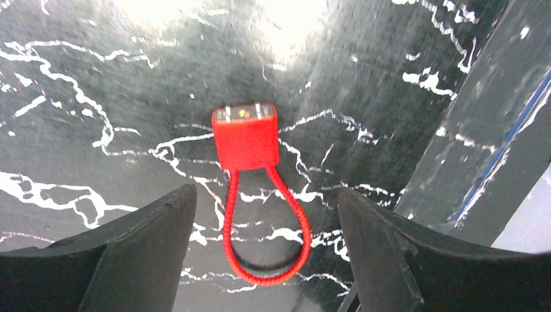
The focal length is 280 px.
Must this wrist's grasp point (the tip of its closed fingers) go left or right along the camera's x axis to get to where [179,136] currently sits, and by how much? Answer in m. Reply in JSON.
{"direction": "left", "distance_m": 0.049}

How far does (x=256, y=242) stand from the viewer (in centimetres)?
20.3

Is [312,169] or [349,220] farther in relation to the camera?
[312,169]

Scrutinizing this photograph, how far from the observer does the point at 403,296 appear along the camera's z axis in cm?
7.8

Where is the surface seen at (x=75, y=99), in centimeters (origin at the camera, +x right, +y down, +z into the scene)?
(-9.9, -3.0, 14.2)

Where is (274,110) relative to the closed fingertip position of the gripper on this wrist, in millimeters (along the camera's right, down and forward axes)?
(5, -43, 2)

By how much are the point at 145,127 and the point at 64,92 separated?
0.041 metres

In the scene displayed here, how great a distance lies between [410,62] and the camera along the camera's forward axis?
0.556 ft

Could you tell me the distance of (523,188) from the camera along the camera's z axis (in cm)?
23.5

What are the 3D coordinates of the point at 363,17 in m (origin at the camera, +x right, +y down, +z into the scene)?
(0.051, -0.078, 0.153)

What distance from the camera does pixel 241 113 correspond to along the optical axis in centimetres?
15.0

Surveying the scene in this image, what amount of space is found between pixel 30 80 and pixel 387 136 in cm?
20.3

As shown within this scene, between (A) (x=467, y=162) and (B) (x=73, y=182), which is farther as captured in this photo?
(A) (x=467, y=162)

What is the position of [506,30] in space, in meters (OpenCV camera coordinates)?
(0.150, -0.081, 0.176)

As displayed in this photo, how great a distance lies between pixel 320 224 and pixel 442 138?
4.25 inches

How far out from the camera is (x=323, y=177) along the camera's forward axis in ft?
0.627

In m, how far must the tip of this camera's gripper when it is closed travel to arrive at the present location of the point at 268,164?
0.019

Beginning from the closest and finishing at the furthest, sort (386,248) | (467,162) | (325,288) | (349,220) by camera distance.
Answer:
(386,248) → (349,220) → (467,162) → (325,288)

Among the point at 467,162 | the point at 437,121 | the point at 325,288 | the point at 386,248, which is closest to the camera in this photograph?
the point at 386,248

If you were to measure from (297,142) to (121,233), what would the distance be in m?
0.117

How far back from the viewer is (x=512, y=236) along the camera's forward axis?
26.1 centimetres

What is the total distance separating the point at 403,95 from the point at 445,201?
0.105 meters

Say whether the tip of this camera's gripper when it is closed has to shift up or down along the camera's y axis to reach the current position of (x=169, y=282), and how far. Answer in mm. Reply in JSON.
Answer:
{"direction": "down", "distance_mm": 33}

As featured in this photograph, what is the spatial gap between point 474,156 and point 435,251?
0.623 feet

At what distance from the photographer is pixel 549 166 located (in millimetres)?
230

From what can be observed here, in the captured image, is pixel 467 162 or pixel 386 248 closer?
pixel 386 248

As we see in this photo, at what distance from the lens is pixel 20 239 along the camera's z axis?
0.166 metres
